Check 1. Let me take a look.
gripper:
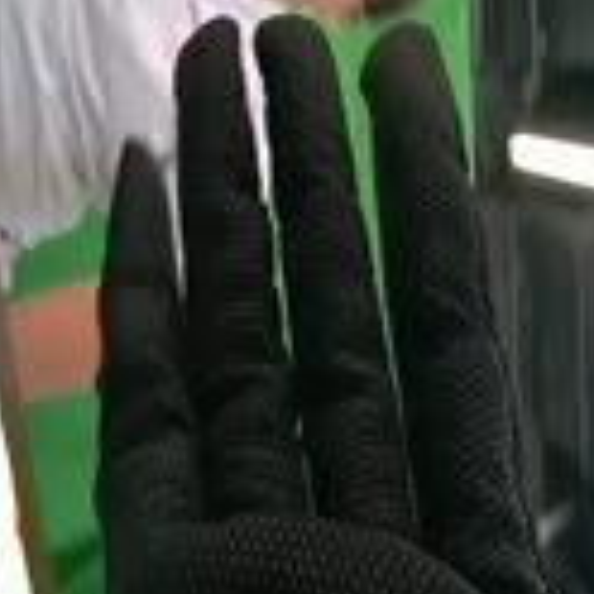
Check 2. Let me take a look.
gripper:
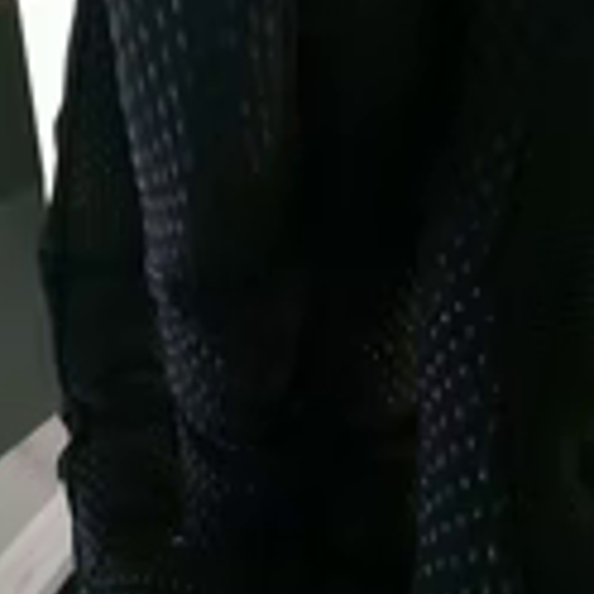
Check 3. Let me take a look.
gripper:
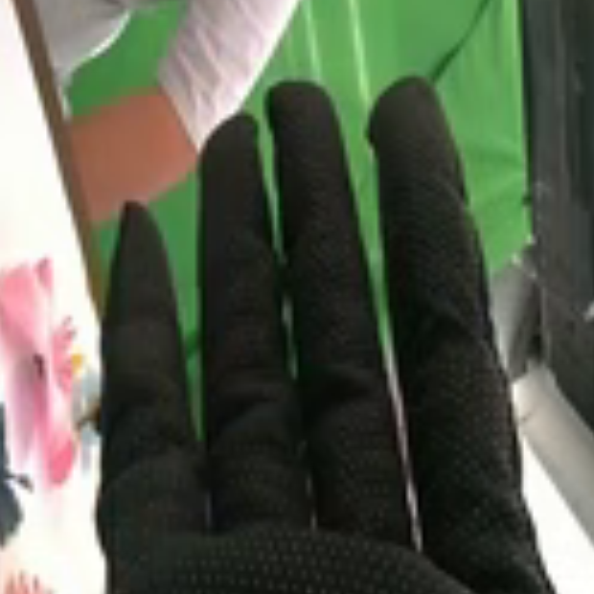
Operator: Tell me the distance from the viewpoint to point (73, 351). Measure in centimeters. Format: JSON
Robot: {"value_cm": 34}
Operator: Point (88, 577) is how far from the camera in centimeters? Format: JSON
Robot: {"value_cm": 35}
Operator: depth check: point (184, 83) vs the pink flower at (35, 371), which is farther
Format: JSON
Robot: {"value": "point (184, 83)"}
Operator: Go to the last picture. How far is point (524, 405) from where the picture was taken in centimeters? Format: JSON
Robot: {"value_cm": 395}
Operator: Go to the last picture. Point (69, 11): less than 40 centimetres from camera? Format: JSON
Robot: {"value": false}
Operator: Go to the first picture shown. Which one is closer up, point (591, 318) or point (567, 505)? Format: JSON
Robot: {"value": "point (591, 318)"}
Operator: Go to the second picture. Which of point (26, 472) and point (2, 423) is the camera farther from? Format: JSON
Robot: {"value": "point (26, 472)"}
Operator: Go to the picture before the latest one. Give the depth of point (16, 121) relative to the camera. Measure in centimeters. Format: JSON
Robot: {"value_cm": 74}
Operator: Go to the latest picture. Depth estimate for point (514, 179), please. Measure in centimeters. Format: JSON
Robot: {"value_cm": 170}
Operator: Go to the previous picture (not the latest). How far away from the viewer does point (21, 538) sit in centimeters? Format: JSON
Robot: {"value_cm": 282}
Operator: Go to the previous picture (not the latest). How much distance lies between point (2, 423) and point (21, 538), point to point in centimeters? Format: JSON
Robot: {"value_cm": 239}
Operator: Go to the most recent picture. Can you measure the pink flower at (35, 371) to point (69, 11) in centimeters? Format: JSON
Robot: {"value_cm": 53}
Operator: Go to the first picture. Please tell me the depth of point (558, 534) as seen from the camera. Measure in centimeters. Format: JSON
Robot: {"value_cm": 322}
